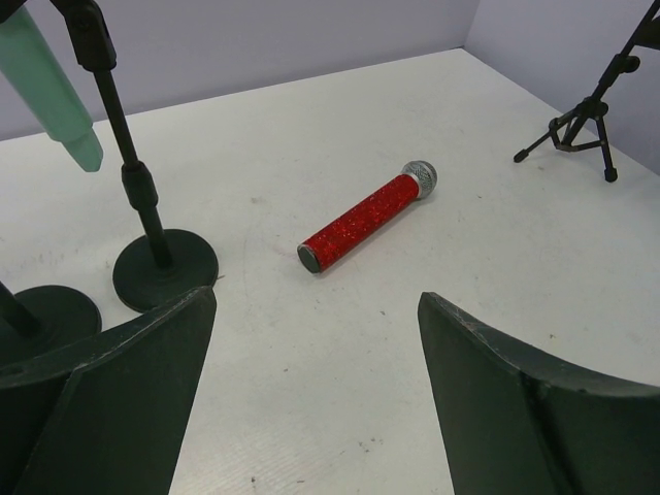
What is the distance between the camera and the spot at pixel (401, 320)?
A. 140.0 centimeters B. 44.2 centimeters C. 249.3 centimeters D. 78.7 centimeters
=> B. 44.2 centimeters
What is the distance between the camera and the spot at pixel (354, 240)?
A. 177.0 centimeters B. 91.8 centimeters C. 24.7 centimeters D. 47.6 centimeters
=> D. 47.6 centimeters
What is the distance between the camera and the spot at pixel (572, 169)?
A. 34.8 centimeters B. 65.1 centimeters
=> B. 65.1 centimeters
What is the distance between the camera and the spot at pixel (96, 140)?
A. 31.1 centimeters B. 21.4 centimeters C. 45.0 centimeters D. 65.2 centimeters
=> A. 31.1 centimeters
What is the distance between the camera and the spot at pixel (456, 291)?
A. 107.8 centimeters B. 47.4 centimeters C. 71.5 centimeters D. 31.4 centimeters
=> B. 47.4 centimeters
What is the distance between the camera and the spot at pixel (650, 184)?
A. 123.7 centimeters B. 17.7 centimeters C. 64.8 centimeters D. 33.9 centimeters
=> C. 64.8 centimeters
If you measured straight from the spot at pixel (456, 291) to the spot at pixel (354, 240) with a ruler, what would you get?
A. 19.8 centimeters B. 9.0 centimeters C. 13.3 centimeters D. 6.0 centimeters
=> C. 13.3 centimeters
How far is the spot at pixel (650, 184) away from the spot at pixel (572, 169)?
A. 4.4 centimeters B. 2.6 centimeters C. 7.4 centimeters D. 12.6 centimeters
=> D. 12.6 centimeters
